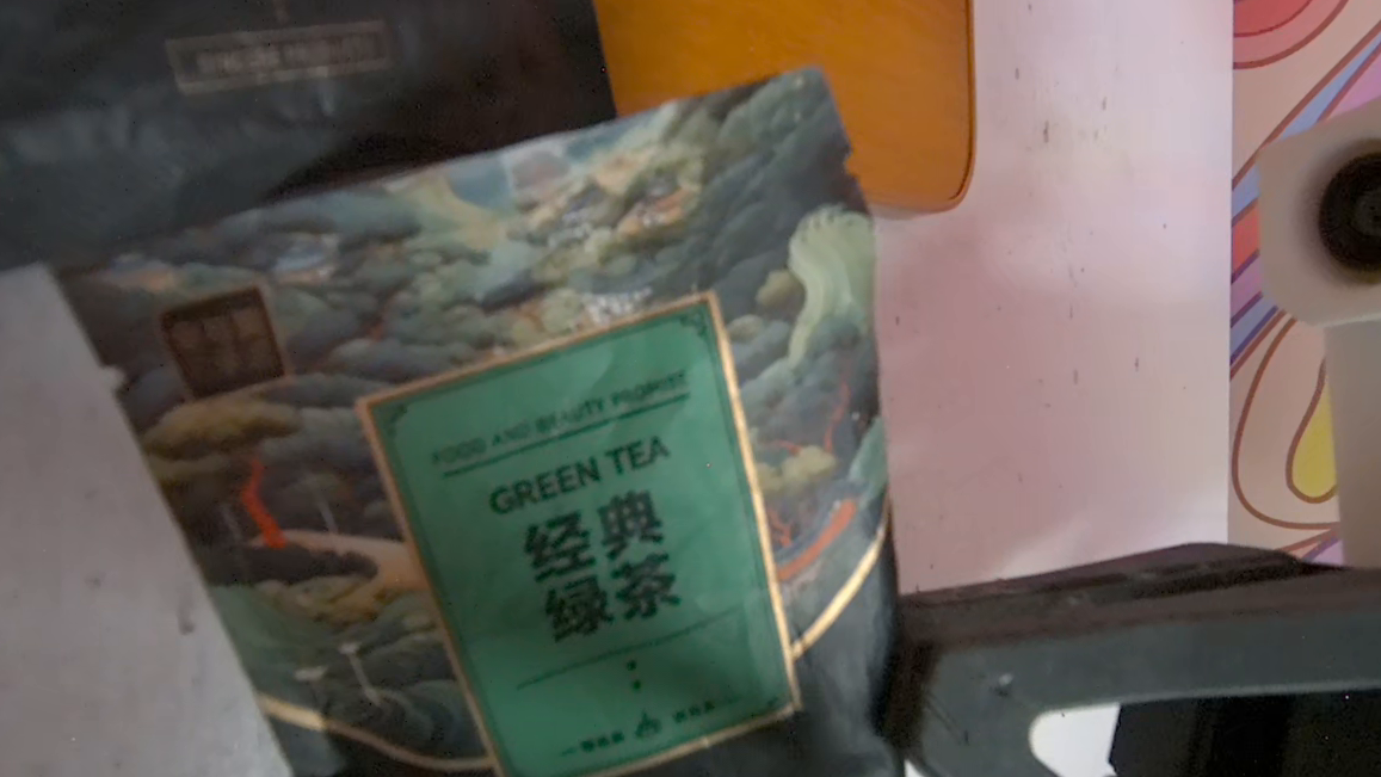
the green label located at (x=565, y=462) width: 3.6cm
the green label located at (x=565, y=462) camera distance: 8.4cm
